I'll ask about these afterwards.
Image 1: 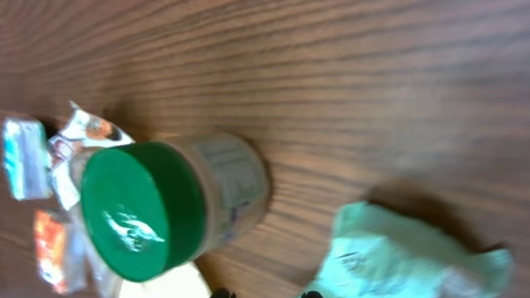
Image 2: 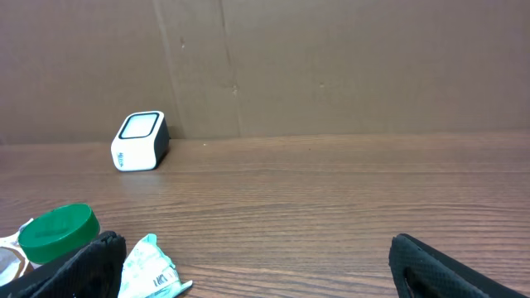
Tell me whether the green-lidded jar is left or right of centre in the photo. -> left
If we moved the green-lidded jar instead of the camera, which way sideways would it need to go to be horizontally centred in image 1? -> right
